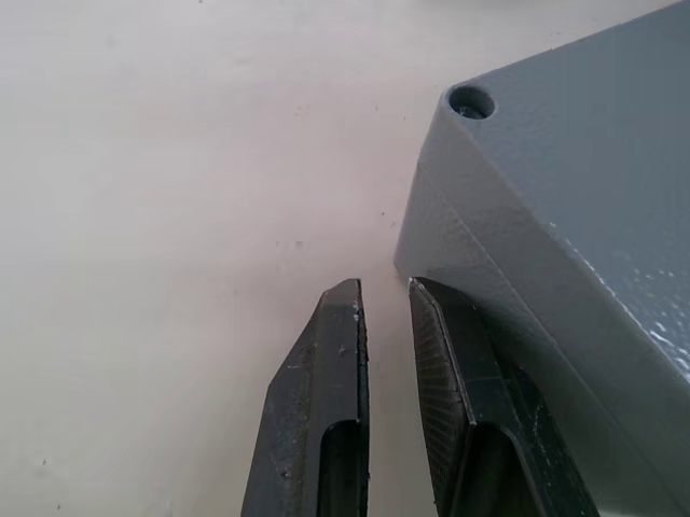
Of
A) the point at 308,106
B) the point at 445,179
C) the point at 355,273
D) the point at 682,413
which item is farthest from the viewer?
the point at 308,106

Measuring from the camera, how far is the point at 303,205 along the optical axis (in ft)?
0.40

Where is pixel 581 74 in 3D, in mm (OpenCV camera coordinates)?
(41, -32, 72)

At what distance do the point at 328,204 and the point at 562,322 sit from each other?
7.4 cm

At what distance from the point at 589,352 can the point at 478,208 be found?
1.07 inches

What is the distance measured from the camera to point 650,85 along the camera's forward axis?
0.07 m

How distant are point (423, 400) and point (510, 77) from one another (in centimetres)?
6.0

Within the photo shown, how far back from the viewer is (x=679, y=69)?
0.07 metres

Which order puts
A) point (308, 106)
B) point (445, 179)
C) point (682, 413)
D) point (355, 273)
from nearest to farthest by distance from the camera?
point (682, 413)
point (445, 179)
point (355, 273)
point (308, 106)

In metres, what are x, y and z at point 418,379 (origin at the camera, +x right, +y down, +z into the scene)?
(0.015, 0.024, 0.085)

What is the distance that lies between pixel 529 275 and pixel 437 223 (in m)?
0.02

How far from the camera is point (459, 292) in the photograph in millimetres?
82

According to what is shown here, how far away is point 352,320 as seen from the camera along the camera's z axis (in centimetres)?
7.5

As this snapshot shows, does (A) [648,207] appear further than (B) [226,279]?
No

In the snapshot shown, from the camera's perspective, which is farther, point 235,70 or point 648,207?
point 235,70

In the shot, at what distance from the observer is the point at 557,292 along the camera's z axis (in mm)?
61

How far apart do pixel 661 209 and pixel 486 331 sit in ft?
0.10

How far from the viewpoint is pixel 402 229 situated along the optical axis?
99 millimetres

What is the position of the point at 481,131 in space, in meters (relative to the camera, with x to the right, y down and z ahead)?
(0.021, -0.019, 0.065)

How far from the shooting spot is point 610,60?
74 mm

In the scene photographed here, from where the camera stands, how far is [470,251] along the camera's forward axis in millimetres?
74

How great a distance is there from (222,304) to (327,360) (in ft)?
0.16
